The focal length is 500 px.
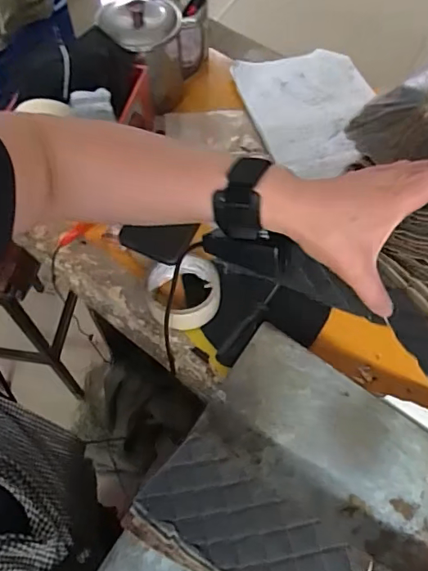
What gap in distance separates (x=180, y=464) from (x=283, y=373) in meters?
0.146

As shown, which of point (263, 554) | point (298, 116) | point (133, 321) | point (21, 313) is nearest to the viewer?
point (263, 554)

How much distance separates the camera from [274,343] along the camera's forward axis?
50.3cm

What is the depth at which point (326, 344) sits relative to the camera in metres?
0.568

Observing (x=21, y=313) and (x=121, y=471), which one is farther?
(x=121, y=471)

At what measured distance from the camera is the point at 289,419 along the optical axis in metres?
0.469

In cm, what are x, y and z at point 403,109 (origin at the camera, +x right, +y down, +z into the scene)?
(20.4, -18.8, 55.4)

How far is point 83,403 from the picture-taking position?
1256mm

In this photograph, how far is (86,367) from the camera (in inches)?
50.02

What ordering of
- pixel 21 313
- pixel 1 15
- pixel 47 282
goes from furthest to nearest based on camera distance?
pixel 47 282, pixel 1 15, pixel 21 313

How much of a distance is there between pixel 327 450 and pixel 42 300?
45.39 inches

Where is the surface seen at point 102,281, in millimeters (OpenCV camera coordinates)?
(-140, -3, 622)

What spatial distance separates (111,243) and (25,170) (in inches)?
10.39

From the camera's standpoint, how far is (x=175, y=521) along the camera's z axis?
37.3 cm

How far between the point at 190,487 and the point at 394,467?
0.188m

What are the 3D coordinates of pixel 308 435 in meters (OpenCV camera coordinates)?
(0.088, 0.142, 0.458)

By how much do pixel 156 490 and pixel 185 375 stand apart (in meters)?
0.194

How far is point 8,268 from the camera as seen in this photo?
0.777 meters

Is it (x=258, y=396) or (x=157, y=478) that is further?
(x=258, y=396)

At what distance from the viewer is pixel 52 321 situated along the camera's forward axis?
4.663 ft

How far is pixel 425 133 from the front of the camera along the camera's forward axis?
522mm

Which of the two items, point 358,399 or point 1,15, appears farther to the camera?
point 1,15

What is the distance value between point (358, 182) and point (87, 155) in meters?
0.195
